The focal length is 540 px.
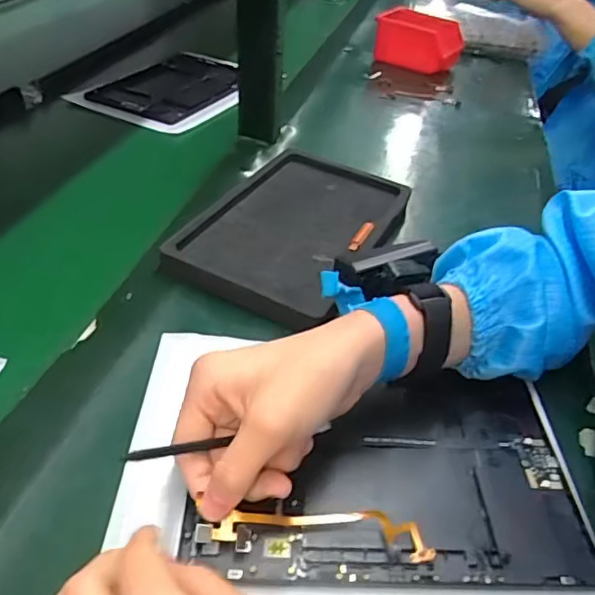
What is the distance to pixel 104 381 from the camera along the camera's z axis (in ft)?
1.219

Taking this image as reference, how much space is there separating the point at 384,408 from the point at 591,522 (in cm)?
14.5

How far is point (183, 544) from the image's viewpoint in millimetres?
296

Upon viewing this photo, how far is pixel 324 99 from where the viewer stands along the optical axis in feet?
2.630

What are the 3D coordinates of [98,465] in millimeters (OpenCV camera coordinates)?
(-120, 101, 324)

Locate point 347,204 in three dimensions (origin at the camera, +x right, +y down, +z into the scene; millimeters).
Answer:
(53, -99, 567)

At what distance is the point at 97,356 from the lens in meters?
0.386

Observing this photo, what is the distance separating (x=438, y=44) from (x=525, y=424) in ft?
2.386

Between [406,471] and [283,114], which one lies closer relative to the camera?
[406,471]

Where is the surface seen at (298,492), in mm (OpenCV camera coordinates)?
(1, 119, 329)

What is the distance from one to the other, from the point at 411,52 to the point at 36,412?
81.8 cm

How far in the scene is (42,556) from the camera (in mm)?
281

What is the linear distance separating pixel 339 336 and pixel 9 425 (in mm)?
215

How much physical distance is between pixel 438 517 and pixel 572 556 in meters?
0.075

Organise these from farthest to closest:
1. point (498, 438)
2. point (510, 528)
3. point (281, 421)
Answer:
1. point (498, 438)
2. point (510, 528)
3. point (281, 421)

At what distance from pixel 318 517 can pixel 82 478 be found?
0.140 metres

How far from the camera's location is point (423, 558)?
298mm

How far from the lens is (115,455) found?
332 millimetres

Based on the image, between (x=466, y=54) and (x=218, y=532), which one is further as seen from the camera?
(x=466, y=54)

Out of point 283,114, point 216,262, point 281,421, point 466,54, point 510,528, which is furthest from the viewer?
point 466,54

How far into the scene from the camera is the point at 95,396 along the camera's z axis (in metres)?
0.362

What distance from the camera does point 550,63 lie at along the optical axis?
1.081m
